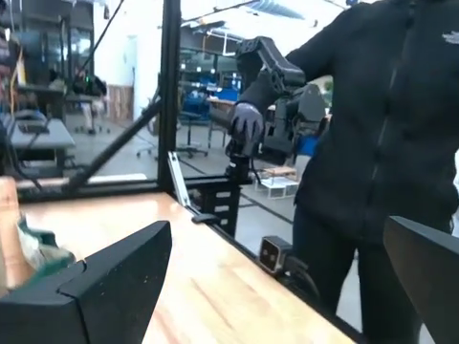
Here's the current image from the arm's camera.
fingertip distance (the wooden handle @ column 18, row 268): 24.2 centimetres.
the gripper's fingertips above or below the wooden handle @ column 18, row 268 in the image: Above.
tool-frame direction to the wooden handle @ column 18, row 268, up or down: Down.
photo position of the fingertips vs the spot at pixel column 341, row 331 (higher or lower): Higher.
